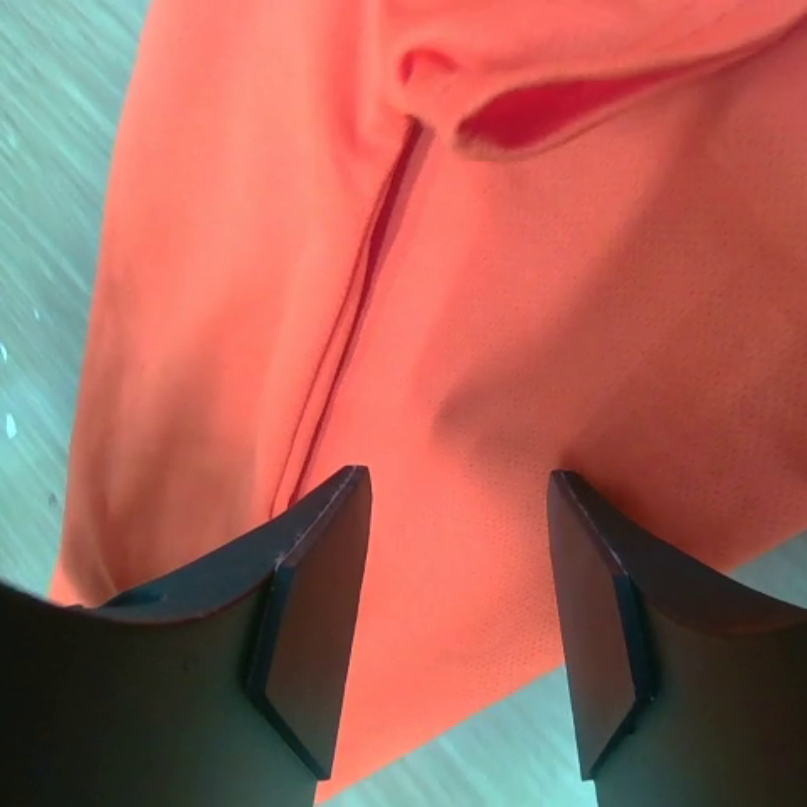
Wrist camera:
**Question:** depth of the orange cloth at (676, 256)
(in meters)
**Answer:** roughly 0.123 metres

**Question:** Could you tell me how far to the left or right the orange cloth at (676, 256) is from the fingers? (in meters)
**Answer:** 0.042 metres to the right

